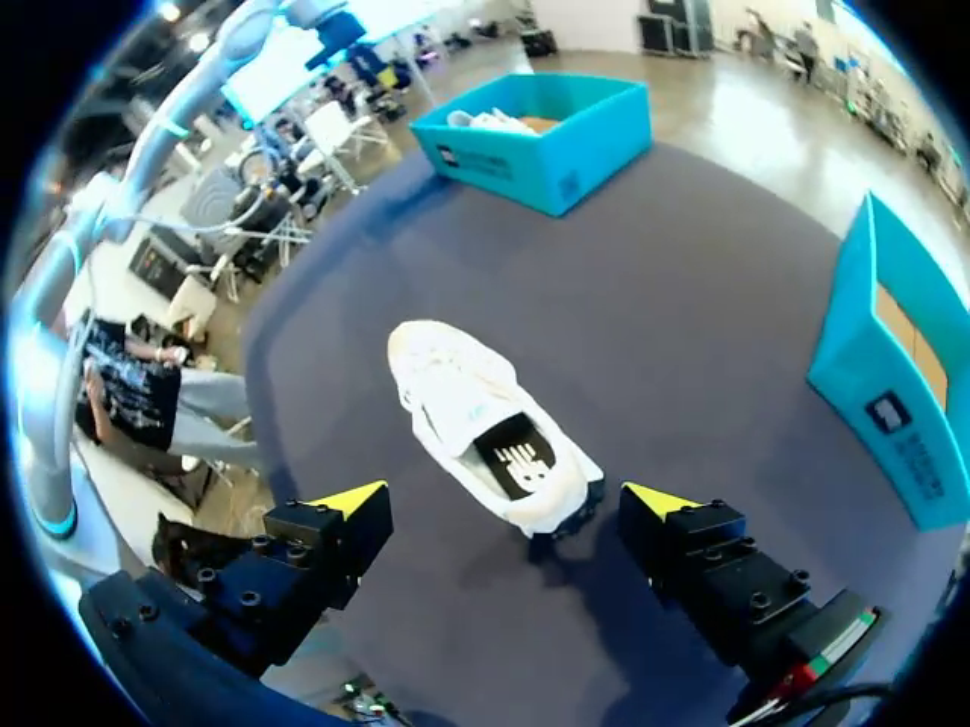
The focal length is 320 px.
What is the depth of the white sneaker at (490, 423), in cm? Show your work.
Actual size ≈ 9.0 cm
Edges: (441, 465), (526, 394)
Size in pixels = √((526 − 441)² + (465 − 394)²) = 111 px
Distance = focal length × actual size ÷ size in pixels = 320 × 9.0 ÷ 111 = 25.9 cm
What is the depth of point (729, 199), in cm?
36.8
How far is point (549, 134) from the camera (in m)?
0.318
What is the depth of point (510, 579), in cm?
27.0
